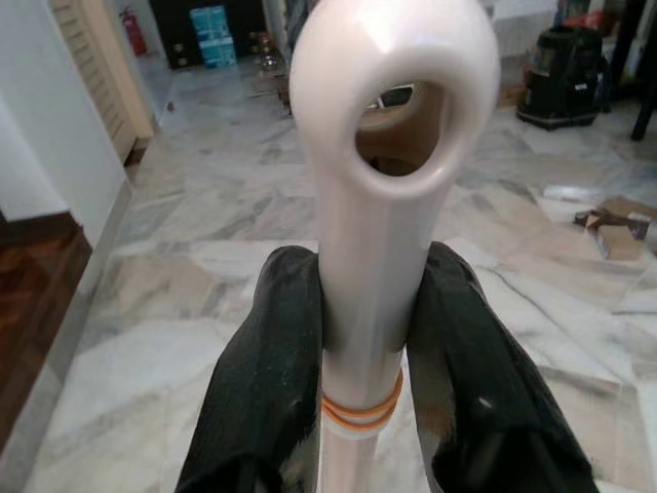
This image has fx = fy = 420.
Compute the depth of point (625, 257) in camera coordinates. Tell me briefly.
116.6cm, roughly.
Camera distance of point (360, 219)? Tell me briefly.
It's 6.6cm away.
How far away from the viewer does point (346, 207) sit? Tell me briefly.
About 6.6cm from the camera.
Point (603, 329) — depth? Tell me briefly.
99.7cm.
How far back from the lens is point (134, 452)? Tell me briefly.
Close to 87.8cm.
